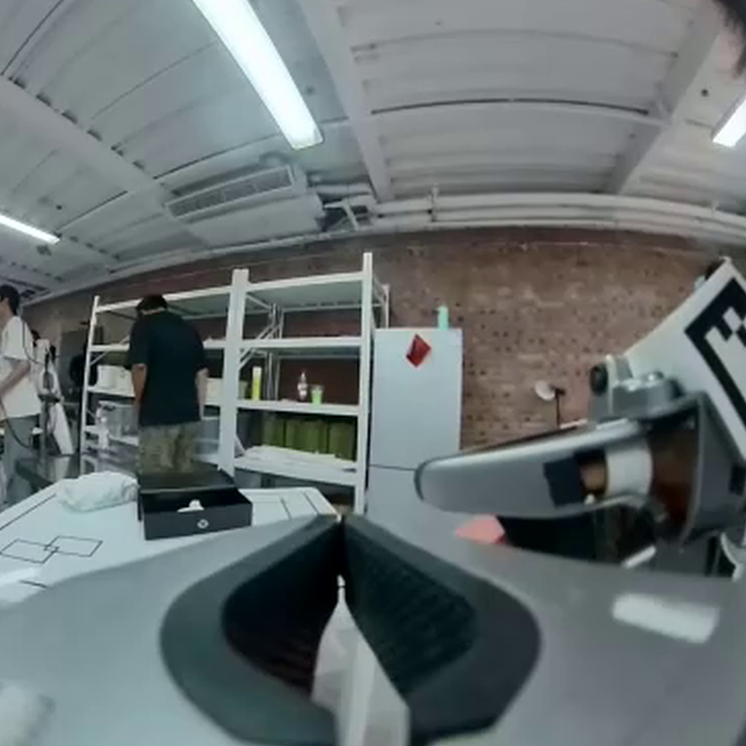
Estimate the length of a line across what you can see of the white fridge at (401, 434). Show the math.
True size ≈ 51.6 cm
Edge pixels: (370, 434), (459, 434)
Size in pixels = 459 − 370 = 89 px
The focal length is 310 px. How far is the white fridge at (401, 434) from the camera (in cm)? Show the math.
Distance from the camera = focal length × true size / size in pixels = 310 × 51.6 / 89 = 179.7 cm
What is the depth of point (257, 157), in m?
2.168
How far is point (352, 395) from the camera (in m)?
2.484
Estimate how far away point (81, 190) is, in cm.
229.5
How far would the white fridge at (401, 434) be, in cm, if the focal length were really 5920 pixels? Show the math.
Distance from the camera = focal length × true size / size in pixels = 5920 × 51.6 / 89 = 3432.3 cm
